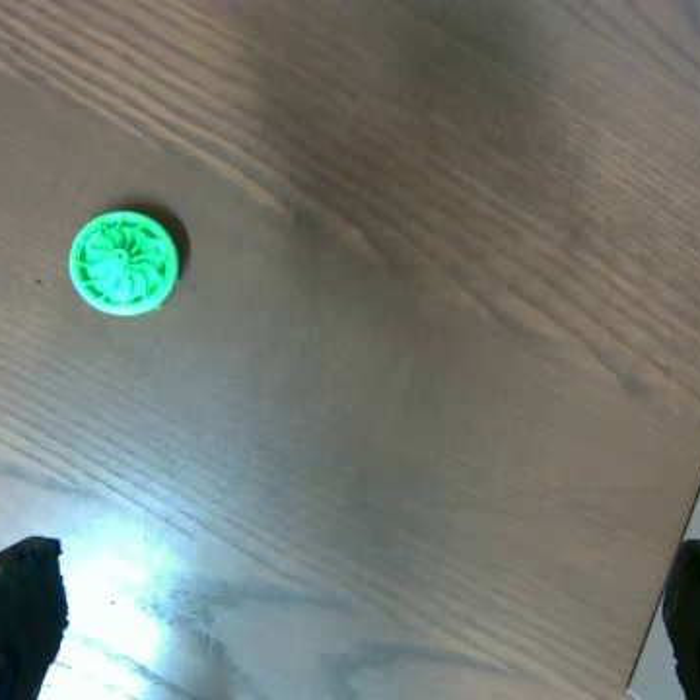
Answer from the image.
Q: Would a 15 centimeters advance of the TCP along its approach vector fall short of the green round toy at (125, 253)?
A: yes
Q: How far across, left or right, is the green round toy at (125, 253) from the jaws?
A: left 11.5 centimeters
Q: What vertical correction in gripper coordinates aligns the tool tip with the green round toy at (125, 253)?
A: down 2.2 centimeters
